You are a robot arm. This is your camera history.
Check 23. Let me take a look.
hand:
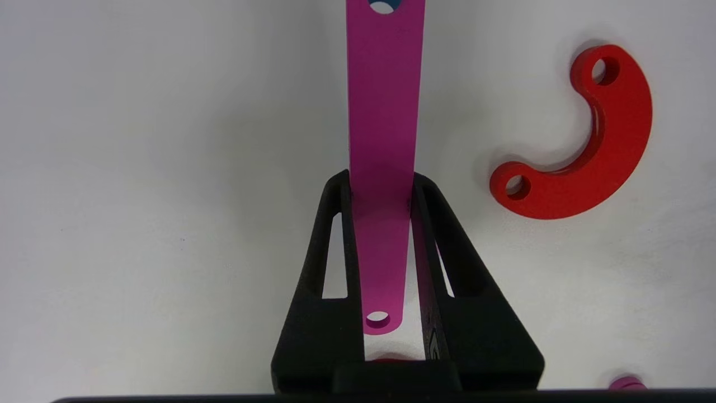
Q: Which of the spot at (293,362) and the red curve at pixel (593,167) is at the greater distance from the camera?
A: the red curve at pixel (593,167)
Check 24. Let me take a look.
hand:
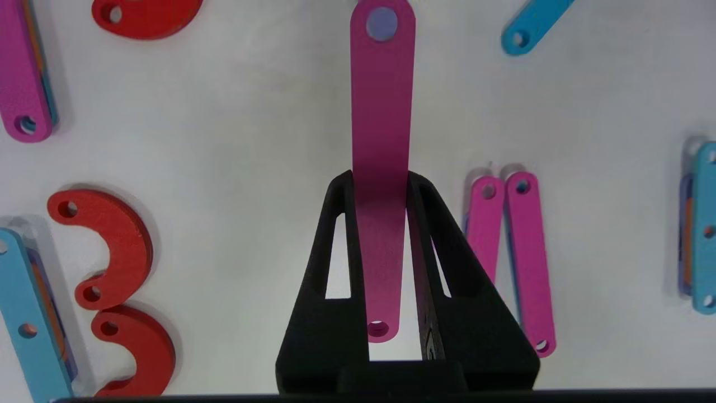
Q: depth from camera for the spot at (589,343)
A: 255 millimetres
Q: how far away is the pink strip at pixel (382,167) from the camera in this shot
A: 126 millimetres
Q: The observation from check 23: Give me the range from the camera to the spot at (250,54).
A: 133 millimetres
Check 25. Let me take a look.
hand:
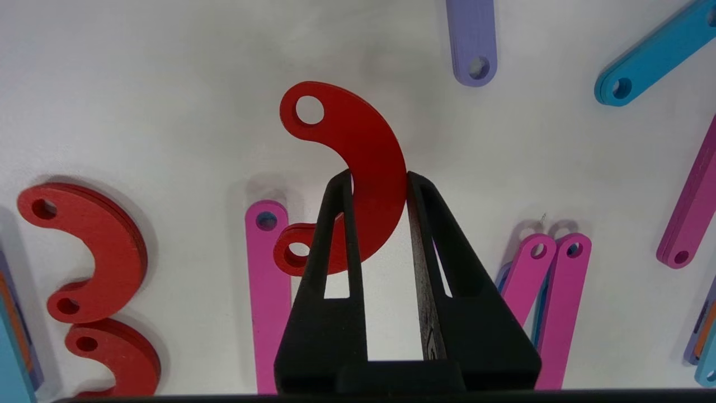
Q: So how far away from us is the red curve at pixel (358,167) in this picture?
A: 125 millimetres
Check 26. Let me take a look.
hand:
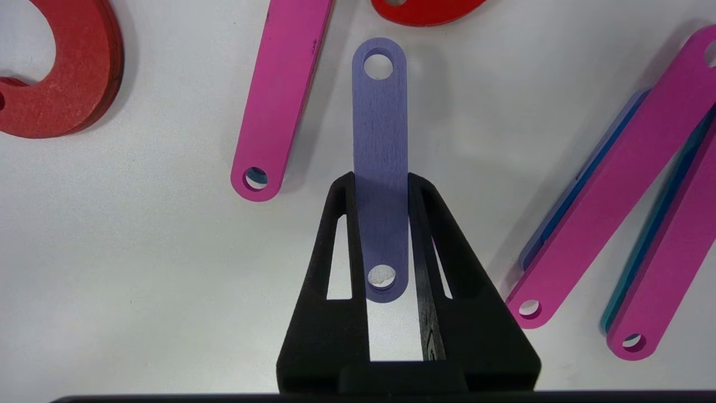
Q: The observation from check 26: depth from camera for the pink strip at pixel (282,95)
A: 132 millimetres
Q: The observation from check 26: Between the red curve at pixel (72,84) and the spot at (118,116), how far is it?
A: 18 millimetres
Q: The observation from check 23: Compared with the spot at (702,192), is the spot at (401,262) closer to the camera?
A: yes
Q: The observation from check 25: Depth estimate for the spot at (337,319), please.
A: 75 millimetres
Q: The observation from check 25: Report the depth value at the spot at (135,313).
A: 186 millimetres
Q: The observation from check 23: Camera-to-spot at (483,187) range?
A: 148 millimetres
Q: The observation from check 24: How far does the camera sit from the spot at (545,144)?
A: 223 millimetres
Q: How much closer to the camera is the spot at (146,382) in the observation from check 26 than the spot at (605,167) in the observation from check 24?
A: 50 millimetres
